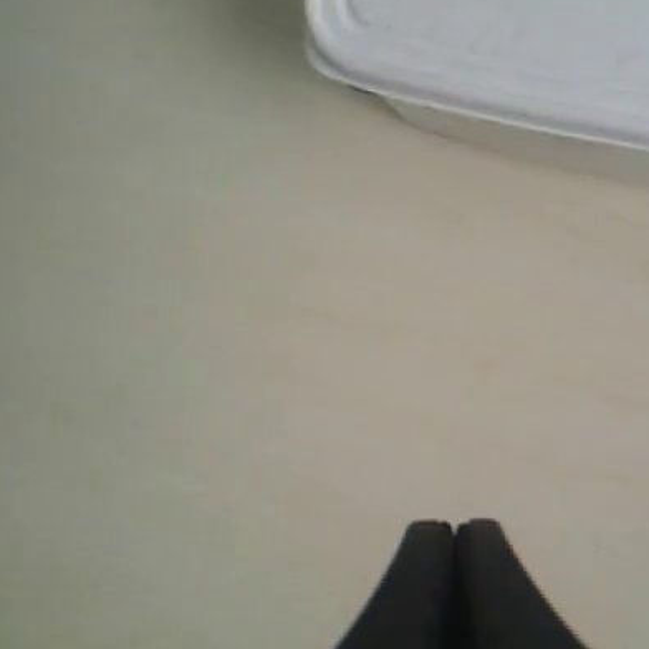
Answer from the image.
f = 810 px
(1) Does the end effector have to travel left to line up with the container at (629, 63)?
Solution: nope
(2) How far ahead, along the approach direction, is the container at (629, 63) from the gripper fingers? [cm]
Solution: approx. 14.7 cm
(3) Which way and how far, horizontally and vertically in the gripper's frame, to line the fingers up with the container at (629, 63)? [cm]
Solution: right by 5.3 cm; up by 6.9 cm
